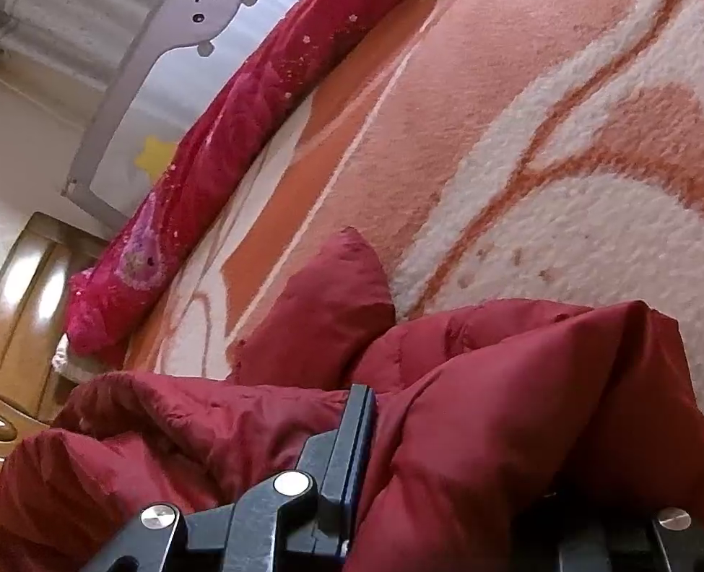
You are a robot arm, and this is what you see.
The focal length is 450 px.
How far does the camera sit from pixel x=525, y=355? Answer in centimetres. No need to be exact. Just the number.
8
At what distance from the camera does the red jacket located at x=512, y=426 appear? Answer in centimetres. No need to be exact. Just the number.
8
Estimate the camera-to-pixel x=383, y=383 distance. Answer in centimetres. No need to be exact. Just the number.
21
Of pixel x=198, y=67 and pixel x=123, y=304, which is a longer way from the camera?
pixel x=198, y=67
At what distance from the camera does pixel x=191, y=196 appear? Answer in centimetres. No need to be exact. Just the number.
83
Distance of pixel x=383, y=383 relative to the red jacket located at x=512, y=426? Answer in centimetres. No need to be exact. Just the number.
13
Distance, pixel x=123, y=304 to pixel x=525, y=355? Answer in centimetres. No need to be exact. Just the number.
109
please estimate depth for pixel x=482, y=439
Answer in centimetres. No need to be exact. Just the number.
8
